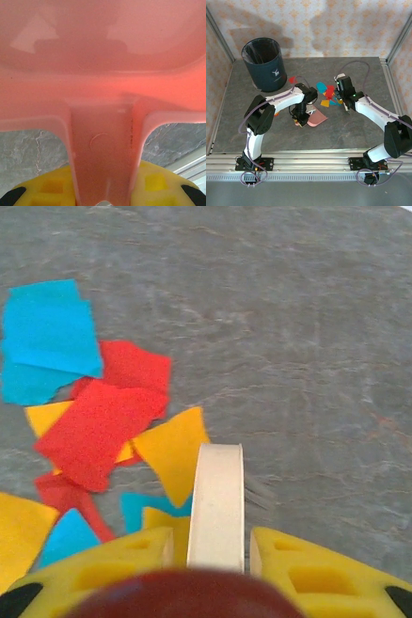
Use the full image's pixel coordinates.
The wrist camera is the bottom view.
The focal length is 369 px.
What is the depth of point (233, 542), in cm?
9.0
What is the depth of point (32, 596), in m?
0.061
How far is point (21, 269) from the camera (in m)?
0.256
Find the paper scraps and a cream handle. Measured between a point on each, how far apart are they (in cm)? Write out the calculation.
Paper scraps: pixel (100, 429), depth ≈ 23.0 cm
Cream handle: pixel (216, 503), depth ≈ 9.8 cm
Gap across the image ≈ 7.2 cm
Depth gap = 23.0 - 9.8 = 13.2 cm
Straight-line distance = √(gap across the image² + depth gap²) = √(7.2² + 13.2²) = 15.0 cm
